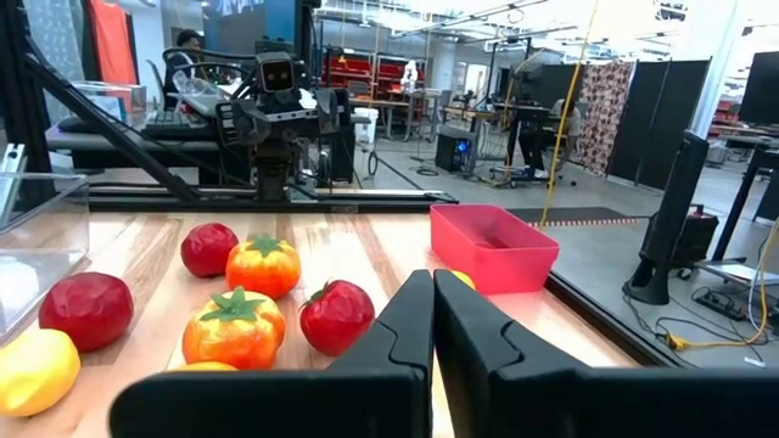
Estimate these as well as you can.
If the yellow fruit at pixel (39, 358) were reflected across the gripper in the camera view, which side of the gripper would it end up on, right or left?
right
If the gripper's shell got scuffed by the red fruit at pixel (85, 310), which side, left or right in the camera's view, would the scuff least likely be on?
right
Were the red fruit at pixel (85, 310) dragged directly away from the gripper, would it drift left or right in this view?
left
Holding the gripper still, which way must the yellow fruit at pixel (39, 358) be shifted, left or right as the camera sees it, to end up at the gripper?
right
